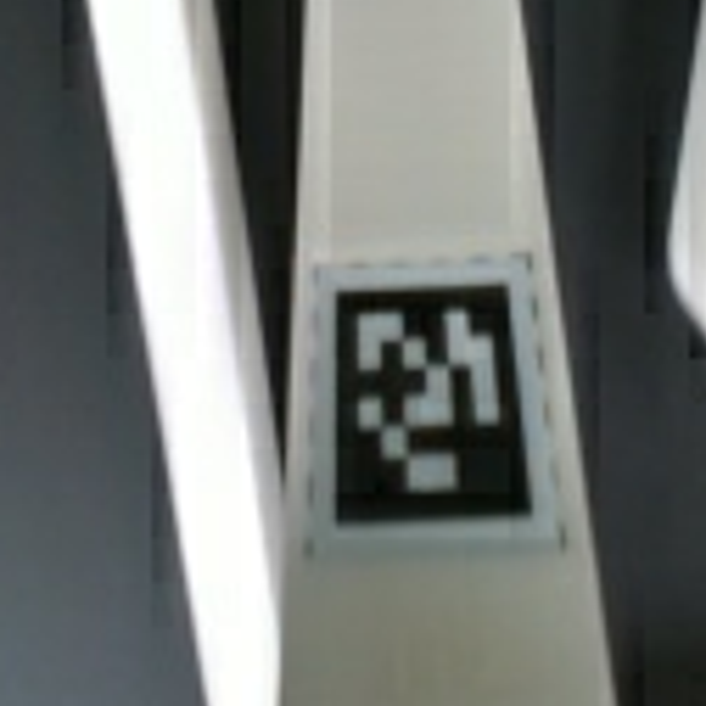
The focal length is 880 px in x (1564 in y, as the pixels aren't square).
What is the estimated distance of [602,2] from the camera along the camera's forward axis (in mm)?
222

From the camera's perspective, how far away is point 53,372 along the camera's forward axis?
24.5cm

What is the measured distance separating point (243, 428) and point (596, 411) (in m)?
0.097

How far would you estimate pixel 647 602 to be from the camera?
0.813 feet

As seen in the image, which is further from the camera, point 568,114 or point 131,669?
point 131,669

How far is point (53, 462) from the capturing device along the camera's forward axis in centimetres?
24.9

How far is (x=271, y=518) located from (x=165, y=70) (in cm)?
7.0

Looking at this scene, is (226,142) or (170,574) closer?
(226,142)

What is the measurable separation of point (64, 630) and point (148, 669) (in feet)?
0.081

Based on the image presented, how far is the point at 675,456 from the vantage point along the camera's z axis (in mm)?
240

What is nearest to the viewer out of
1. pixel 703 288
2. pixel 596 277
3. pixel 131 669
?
pixel 703 288

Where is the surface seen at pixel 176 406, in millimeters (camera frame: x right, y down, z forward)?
(-42, 7, 212)

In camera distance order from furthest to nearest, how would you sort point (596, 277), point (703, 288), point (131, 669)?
point (131, 669) → point (596, 277) → point (703, 288)

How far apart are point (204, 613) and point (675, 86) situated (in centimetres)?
14.1

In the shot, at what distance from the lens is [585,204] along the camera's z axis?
0.230 metres

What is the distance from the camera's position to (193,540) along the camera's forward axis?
218 millimetres

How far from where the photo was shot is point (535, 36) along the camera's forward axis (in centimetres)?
22.4

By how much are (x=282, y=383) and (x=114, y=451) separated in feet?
0.158

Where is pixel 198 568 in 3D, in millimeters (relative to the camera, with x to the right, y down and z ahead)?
(-38, 30, 219)

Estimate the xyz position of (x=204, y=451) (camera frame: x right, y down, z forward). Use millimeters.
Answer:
(-36, 13, 214)

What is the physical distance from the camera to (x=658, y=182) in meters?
0.228

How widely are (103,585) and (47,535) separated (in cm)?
1.7
